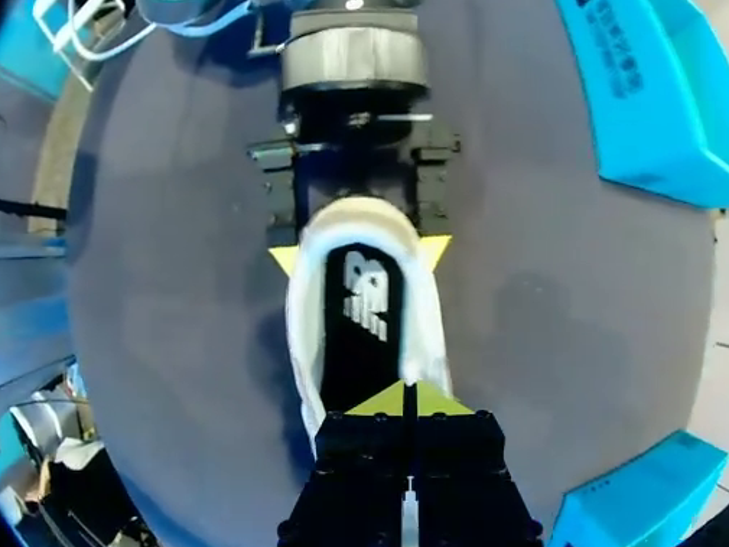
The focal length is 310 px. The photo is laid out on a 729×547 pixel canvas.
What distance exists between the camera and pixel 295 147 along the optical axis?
0.574 ft

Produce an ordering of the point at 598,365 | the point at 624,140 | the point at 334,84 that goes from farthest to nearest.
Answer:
the point at 598,365
the point at 624,140
the point at 334,84

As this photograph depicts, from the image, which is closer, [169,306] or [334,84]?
[334,84]

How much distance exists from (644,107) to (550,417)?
0.337 metres

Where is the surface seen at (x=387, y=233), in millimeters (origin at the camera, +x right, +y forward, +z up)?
(10, 136, 18)

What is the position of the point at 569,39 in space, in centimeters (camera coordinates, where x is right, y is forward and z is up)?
(24.5, 23.4, 30.5)

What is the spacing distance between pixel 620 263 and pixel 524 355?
6.24 inches

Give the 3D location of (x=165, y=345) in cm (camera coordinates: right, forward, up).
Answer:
(-20.1, 25.0, -7.0)

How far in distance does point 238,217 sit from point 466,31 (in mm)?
298

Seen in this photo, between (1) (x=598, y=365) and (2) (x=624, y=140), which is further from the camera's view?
(1) (x=598, y=365)

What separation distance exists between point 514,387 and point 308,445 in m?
0.208

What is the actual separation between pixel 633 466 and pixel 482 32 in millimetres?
628

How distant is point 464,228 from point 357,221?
0.144 meters

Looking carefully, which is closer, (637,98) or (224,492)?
(637,98)

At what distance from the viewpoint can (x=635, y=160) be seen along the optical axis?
187mm

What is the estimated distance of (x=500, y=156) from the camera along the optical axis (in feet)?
0.800

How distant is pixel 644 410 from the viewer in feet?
0.853

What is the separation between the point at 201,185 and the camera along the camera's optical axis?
9.58 inches

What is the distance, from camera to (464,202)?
0.807 ft

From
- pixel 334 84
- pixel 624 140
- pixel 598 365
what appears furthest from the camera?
pixel 598 365

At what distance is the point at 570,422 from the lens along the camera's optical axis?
0.258m

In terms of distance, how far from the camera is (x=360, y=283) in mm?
205

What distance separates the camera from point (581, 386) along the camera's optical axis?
0.256 m
